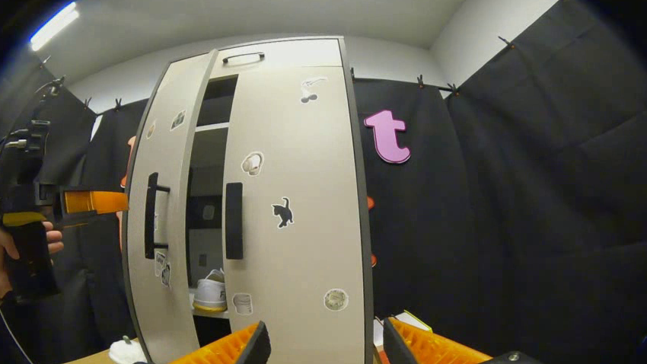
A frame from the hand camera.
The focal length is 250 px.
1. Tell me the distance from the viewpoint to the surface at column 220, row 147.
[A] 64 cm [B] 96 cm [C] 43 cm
[A]
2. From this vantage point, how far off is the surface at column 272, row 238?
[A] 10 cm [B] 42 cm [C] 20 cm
[B]
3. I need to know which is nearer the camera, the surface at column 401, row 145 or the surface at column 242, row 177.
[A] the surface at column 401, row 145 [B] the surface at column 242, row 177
[B]
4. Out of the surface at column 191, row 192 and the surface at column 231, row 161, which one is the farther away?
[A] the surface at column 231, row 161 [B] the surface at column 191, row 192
[B]
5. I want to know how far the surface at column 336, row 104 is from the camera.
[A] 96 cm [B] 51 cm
[B]
